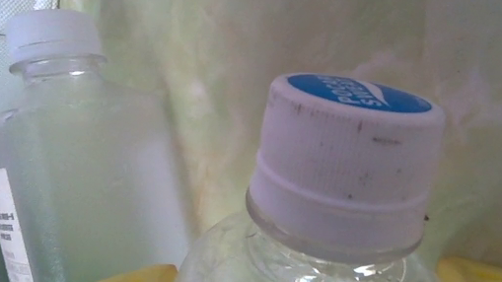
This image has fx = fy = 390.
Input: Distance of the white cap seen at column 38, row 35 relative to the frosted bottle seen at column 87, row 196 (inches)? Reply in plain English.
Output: Straight line: 2.4 in.
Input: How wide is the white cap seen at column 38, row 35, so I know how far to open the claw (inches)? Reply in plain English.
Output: Close to 0.7 in.
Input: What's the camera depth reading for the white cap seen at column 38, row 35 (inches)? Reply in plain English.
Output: It's roughly 5.2 in from the lens.
